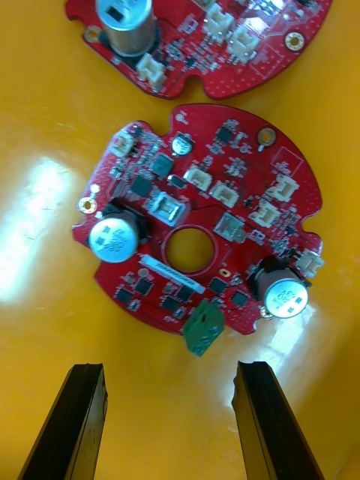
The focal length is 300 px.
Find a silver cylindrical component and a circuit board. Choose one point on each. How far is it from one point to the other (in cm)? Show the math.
Silver cylindrical component: pixel (127, 27), depth ≈ 8.5 cm
Circuit board: pixel (250, 190), depth ≈ 10.7 cm
Offset across the image ≈ 6.1 cm
Depth offset = 10.7 - 8.5 = 2.2 cm
Total distance = √(offset across the image² + depth offset²) = √(6.1² + 2.2²) = 6.5 cm
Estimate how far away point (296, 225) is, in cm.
11.1
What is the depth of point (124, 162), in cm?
10.4
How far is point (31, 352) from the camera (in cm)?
12.3
